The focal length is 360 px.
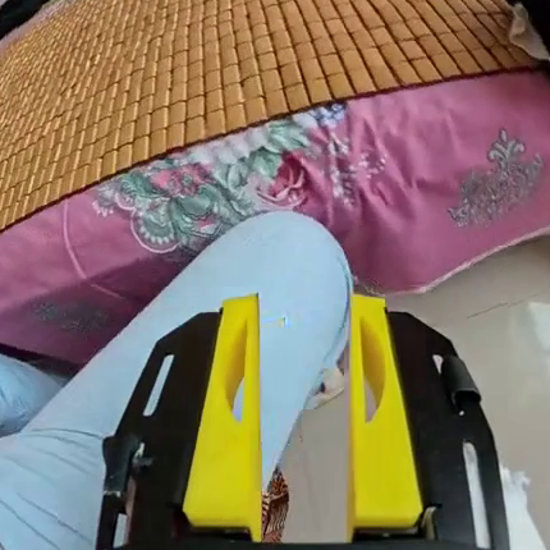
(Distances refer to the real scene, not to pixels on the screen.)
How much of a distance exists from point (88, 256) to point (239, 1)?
46.7 centimetres

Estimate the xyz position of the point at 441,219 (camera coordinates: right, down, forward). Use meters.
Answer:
(0.201, -0.070, 0.403)

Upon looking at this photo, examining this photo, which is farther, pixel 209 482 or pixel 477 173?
pixel 477 173

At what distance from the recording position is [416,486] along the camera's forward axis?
5.7cm

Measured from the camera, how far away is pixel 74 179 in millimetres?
438

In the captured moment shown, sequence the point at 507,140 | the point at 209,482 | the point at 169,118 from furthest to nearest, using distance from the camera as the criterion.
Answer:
the point at 169,118 > the point at 507,140 > the point at 209,482

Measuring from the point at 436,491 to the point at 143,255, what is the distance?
0.428m

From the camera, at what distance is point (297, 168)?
0.371m

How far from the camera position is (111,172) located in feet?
1.371

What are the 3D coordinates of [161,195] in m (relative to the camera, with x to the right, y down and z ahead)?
(-0.132, -0.093, 0.402)

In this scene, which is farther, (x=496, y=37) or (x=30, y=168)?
(x=30, y=168)

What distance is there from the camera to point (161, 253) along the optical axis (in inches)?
16.95

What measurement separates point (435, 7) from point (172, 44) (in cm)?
40.2

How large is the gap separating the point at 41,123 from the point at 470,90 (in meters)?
0.675

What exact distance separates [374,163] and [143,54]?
1.463ft

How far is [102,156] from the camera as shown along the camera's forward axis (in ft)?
1.436

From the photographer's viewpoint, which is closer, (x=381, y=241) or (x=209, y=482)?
(x=209, y=482)

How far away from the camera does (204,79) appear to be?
44.3 centimetres

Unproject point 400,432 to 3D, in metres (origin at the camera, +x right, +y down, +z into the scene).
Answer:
(0.026, 0.033, 0.067)

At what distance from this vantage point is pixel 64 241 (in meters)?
0.426

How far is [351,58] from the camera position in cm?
37.9

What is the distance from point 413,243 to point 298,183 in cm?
16.6

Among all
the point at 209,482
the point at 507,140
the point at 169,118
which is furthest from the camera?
the point at 169,118
